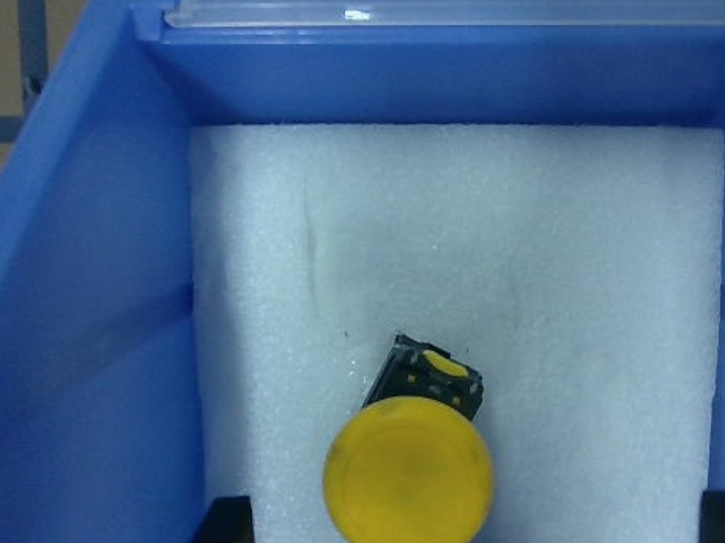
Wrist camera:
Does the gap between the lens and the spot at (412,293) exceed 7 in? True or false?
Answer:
true
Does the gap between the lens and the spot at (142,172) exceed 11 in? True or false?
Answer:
false
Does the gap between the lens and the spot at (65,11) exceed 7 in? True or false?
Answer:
true
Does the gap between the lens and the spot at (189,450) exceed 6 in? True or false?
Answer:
true
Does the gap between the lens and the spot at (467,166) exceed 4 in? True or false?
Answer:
true
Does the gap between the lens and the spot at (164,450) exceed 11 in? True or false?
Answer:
false
